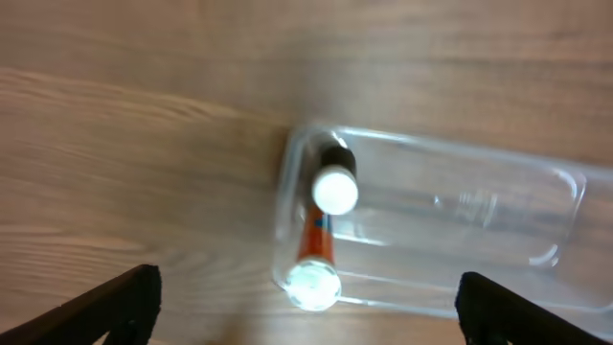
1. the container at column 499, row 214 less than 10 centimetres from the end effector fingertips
No
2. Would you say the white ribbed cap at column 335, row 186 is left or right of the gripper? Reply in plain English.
With respect to the fingers, the white ribbed cap at column 335, row 186 is located on the right.
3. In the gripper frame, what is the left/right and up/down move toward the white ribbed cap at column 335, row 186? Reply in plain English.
The in-plane displacement from the gripper axis to the white ribbed cap at column 335, row 186 amounts to 1.9 centimetres to the right and 2.4 centimetres down.
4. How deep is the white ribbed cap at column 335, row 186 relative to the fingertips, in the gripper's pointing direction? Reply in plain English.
The gripper's remaining advance to be level with the white ribbed cap at column 335, row 186 is 10.7 centimetres.
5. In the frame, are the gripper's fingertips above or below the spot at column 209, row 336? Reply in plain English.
The gripper's fingertips appear above the spot at column 209, row 336 in the frame.
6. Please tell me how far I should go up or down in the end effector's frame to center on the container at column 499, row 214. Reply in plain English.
The up/down offset of the container at column 499, row 214 from the tool axis, in the gripper's own frame, is 11.1 centimetres down.
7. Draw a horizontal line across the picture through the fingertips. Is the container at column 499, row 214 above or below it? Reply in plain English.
The container at column 499, row 214 appears above the fingertips in the picture.
